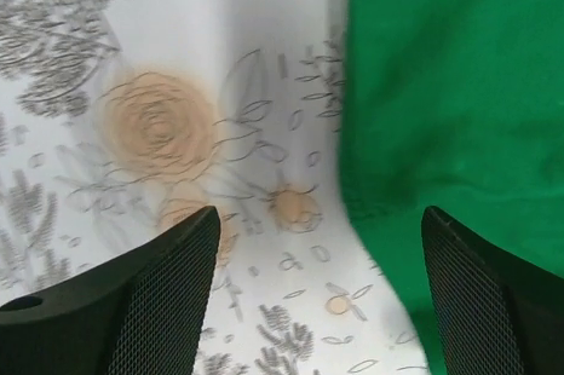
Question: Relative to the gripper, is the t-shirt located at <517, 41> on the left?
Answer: Nope

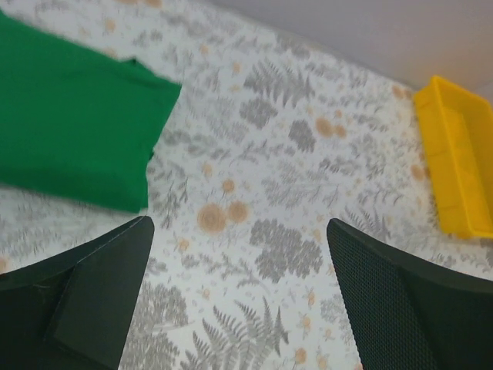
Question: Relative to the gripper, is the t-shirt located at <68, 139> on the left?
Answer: Yep

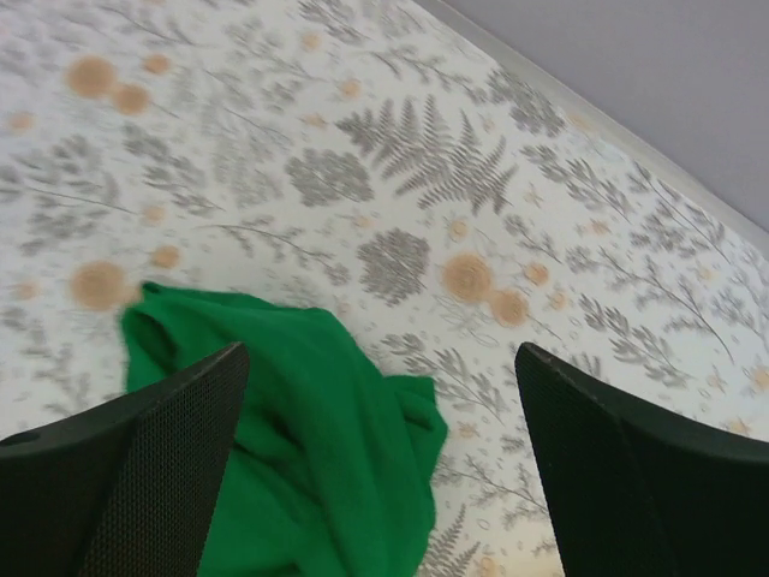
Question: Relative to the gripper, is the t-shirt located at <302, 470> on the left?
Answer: Yep

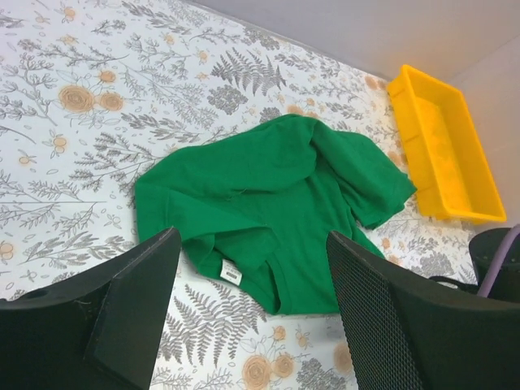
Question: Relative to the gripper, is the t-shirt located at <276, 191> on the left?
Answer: Nope

